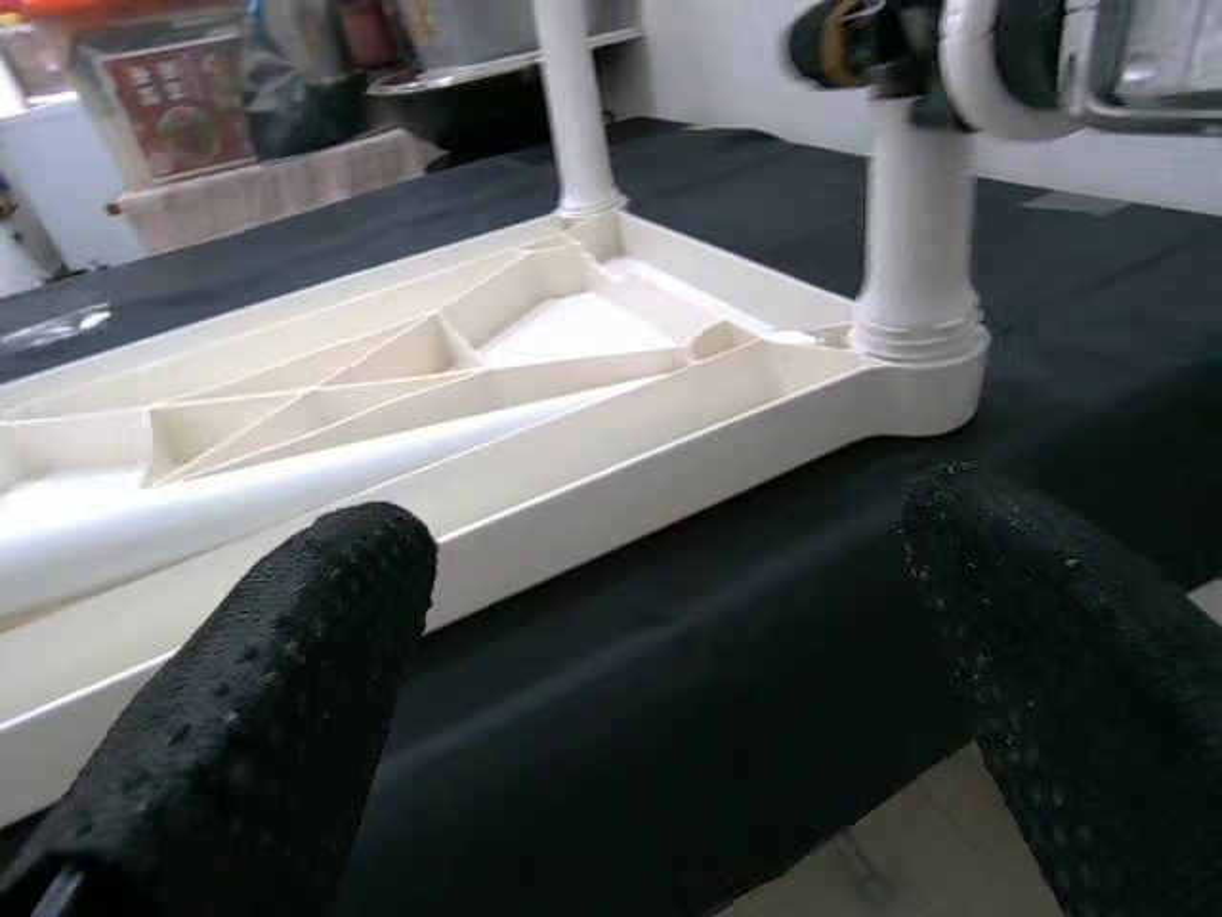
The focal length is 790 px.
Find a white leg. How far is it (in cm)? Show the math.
Position in the image: (569, 81)
Opposite edges: (548, 110), (600, 103)
Apparent span = √((600 − 548)² + (110 − 103)²) = 52 px
Actual span ≈ 3.3 cm
Depth = focal length × actual span ÷ apparent span = 790 × 3.3 ÷ 52 = 50.1 cm
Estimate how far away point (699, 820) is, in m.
0.223
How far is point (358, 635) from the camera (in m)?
0.077
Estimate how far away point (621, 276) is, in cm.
46.8
